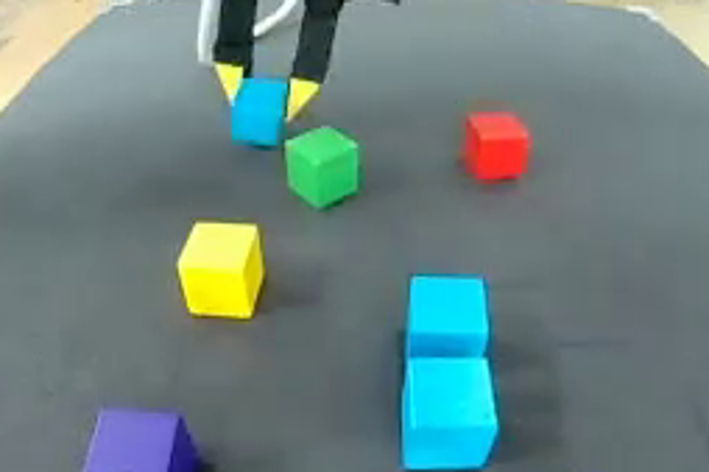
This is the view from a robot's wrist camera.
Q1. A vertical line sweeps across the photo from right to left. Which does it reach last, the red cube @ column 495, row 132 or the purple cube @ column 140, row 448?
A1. the purple cube

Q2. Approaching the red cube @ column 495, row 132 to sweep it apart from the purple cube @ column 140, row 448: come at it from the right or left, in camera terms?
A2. left

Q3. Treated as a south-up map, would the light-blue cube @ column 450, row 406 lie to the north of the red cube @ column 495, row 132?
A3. yes

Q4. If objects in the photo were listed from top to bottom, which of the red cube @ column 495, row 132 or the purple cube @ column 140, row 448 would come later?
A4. the purple cube

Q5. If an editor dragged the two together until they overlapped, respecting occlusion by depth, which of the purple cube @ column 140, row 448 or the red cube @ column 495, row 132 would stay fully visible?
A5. the purple cube

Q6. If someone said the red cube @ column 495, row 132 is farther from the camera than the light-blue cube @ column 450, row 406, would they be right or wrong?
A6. right

